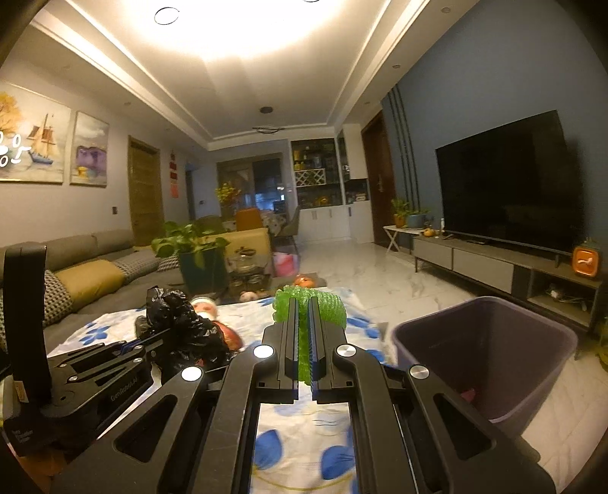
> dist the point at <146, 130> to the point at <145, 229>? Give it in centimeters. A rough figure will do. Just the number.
156
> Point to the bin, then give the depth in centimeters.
<486, 353>, 31 cm
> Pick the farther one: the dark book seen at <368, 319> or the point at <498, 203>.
not in the image
